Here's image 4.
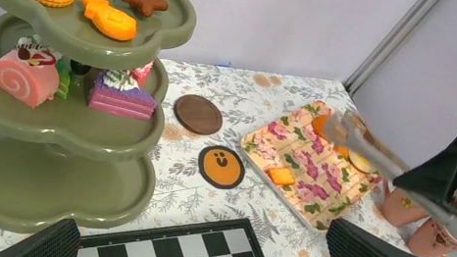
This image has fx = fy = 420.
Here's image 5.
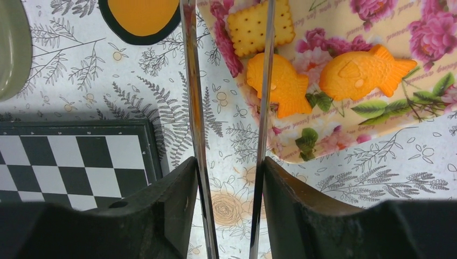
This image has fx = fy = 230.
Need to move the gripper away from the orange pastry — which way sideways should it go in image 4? right
